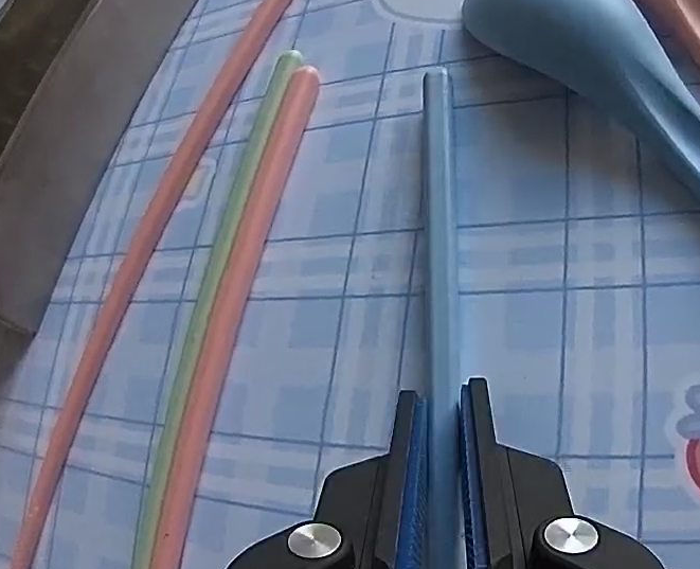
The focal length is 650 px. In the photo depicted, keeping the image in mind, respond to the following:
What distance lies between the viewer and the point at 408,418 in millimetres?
112

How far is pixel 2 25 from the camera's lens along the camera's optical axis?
0.246 meters

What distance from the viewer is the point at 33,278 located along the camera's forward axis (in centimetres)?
19.9

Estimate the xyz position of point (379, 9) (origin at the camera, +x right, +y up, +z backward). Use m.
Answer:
(0.007, 0.084, -0.189)

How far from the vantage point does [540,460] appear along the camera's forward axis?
9.6 centimetres

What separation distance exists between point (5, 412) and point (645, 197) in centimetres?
20.3

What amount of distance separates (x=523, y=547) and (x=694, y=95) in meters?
0.109

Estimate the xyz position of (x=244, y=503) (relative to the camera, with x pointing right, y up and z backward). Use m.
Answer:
(-0.025, -0.050, -0.144)

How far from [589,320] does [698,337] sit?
22 mm

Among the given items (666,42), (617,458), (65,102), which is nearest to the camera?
(617,458)

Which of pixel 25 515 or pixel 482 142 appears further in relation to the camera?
pixel 25 515

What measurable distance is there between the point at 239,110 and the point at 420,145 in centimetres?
6.7

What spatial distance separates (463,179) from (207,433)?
0.282ft

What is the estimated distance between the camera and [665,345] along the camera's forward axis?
4.52 inches

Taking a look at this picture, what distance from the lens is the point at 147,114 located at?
22.2cm

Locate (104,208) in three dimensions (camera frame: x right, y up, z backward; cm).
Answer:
(-8.4, 2.5, -21.2)

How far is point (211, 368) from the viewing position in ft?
0.513

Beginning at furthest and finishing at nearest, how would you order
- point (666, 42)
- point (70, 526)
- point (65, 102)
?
point (65, 102)
point (70, 526)
point (666, 42)

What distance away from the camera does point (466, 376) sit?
13.2cm

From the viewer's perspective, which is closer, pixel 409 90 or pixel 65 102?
pixel 409 90

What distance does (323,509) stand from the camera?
0.092 meters

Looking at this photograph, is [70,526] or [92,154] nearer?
[70,526]

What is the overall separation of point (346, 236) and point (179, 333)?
53mm
